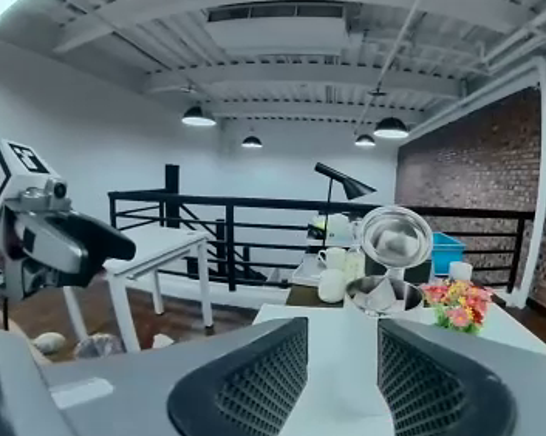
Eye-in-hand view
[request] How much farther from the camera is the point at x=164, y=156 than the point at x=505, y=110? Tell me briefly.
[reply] Roughly 3.18 metres farther from the camera.
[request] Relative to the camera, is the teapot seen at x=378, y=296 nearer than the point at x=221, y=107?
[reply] yep
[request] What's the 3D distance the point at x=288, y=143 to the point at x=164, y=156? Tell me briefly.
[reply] ~2.71 metres
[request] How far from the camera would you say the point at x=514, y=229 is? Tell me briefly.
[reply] Maybe 1.70 metres.
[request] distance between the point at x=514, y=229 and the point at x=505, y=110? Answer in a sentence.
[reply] It comes to 1.53 metres.
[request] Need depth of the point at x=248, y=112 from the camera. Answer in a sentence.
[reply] The depth is 5.24 metres.
